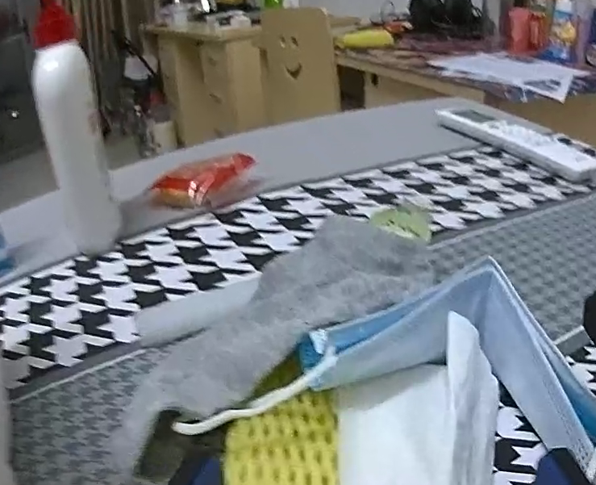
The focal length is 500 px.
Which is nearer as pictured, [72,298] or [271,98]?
[72,298]

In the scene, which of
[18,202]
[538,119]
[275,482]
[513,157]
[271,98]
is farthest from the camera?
[18,202]

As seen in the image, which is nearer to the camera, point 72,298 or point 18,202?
point 72,298

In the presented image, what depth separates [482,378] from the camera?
0.174 meters

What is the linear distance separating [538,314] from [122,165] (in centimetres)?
282.3

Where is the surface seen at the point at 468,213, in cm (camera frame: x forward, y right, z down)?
(33.7, 11.9, -2.2)

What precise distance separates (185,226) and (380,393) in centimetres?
22.6

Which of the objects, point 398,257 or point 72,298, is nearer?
point 398,257

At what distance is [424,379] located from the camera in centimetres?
18.0

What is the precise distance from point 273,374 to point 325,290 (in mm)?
40

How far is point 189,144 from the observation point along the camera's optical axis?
8.828 ft

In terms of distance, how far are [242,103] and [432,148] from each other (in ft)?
4.720

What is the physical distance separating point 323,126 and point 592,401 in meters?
0.434

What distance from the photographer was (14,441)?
19.6 cm

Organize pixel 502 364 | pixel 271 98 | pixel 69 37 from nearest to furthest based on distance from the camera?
pixel 502 364
pixel 69 37
pixel 271 98

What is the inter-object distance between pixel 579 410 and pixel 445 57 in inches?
35.61

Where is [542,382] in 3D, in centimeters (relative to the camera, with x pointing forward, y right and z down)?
(15.9, 8.8, 4.9)

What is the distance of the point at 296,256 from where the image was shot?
0.236 metres

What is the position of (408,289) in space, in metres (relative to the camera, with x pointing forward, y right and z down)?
(0.205, 0.046, 0.019)

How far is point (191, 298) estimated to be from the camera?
25.7 centimetres

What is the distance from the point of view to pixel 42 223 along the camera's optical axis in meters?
0.396

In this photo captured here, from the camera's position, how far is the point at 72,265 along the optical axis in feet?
1.074

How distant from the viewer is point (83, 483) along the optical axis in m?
0.174
